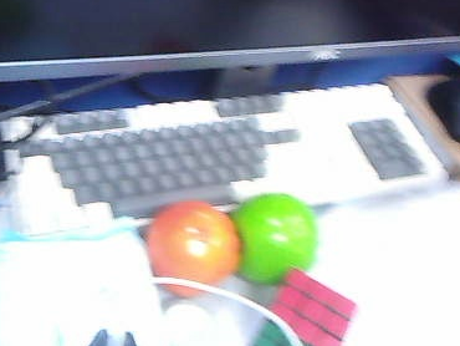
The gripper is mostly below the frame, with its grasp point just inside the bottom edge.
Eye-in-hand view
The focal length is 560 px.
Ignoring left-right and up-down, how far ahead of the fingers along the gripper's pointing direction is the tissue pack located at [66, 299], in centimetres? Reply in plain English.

Close to 22.7 cm.

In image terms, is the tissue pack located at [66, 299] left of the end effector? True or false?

True.

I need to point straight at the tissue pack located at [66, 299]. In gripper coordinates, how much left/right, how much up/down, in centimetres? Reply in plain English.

Move the gripper 6.8 cm left and 23.6 cm down.

